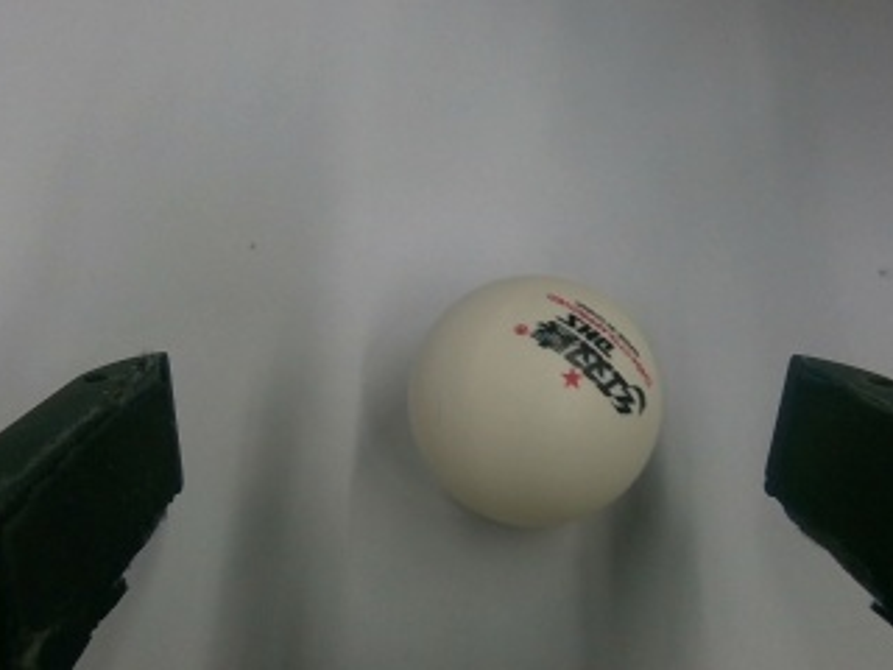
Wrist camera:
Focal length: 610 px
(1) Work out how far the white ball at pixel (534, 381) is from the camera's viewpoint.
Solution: Close to 8.3 centimetres.
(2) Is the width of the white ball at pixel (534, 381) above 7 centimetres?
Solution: No.
